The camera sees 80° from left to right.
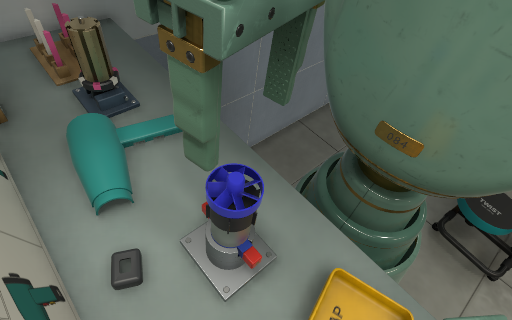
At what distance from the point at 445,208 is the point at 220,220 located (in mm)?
1500

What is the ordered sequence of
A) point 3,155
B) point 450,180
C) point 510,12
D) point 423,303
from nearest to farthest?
point 510,12, point 450,180, point 3,155, point 423,303

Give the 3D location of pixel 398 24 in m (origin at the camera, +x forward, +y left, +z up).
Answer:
(0.326, -0.151, 0.144)

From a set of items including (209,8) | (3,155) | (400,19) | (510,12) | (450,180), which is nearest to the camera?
(209,8)

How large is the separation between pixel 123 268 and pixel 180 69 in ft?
0.96

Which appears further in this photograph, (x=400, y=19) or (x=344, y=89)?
(x=344, y=89)

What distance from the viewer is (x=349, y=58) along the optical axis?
39.4cm

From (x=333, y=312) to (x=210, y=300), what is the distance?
0.14 metres

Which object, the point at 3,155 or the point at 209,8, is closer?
the point at 209,8

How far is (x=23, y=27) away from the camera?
60.9cm

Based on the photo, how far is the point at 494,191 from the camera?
36.6 cm

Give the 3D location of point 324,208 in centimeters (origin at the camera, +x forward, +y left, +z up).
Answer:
(63.0, -14.0, -9.9)

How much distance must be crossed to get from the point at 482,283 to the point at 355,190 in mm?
1054

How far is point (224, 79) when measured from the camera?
1.10m

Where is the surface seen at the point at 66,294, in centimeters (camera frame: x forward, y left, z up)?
(31.6, 19.5, -13.8)

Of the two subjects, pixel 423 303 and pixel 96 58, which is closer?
pixel 96 58

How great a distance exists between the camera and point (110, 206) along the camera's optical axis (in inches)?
15.56

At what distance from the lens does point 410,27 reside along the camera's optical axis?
317 mm

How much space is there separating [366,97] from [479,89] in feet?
0.40

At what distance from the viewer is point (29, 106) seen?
493 mm

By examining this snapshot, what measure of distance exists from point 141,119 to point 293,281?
1.124 ft

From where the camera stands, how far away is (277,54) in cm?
21.0

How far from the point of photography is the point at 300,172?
1488 millimetres
